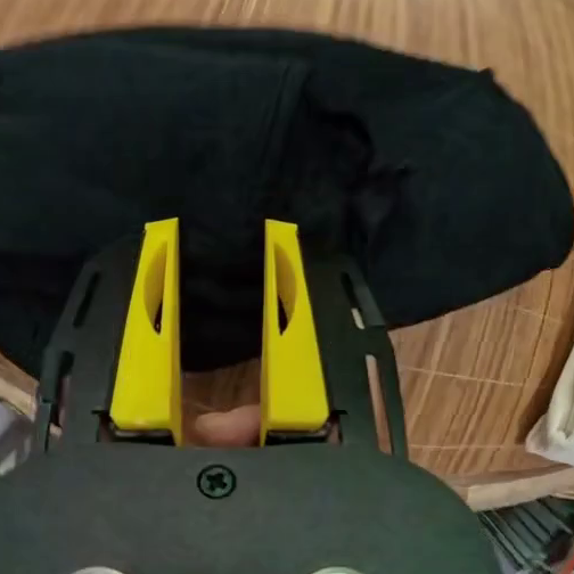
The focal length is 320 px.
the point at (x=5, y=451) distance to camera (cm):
43.4
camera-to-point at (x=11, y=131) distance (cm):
16.6
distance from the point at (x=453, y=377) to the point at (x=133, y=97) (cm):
35.8
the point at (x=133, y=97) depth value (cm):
18.1
